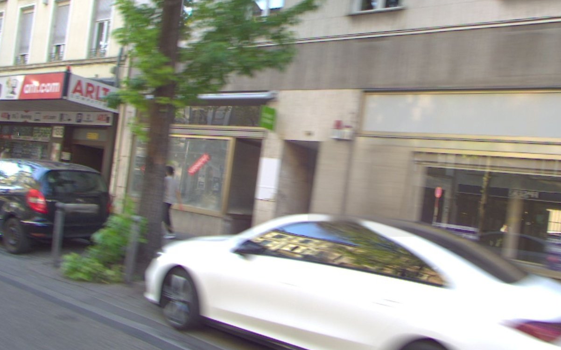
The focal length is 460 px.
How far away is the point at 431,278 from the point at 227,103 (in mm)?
11033

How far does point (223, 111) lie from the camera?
1521 centimetres

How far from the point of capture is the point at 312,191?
12372 mm

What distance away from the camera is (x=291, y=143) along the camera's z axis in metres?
11.5

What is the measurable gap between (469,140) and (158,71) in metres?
5.65

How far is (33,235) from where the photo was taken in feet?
26.5

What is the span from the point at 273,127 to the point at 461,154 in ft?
15.1

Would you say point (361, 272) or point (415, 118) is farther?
point (415, 118)

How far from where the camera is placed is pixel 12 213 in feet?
27.0

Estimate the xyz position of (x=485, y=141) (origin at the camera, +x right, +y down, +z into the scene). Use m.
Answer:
(3.85, -0.60, 8.40)

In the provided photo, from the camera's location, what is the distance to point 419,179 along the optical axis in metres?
9.23

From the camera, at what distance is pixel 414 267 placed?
365 centimetres

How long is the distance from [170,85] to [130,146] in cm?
793

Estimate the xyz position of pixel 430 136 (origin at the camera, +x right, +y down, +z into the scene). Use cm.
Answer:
(302, -75, 908)

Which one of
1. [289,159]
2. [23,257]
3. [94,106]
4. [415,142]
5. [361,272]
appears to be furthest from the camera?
[94,106]

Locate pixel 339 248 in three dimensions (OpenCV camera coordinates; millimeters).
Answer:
(519, 622, 3999)

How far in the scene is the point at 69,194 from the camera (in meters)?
8.45

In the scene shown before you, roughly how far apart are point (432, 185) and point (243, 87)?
6814mm

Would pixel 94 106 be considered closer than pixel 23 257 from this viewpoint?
No

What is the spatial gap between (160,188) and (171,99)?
134 centimetres

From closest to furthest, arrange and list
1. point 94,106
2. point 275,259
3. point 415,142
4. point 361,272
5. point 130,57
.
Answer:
point 361,272, point 275,259, point 130,57, point 415,142, point 94,106

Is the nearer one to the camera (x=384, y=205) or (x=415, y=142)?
(x=415, y=142)

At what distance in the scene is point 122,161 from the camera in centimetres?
1487
